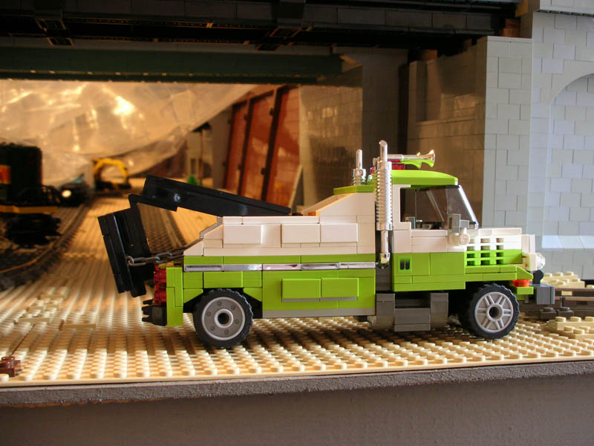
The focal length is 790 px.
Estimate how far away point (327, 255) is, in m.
0.323
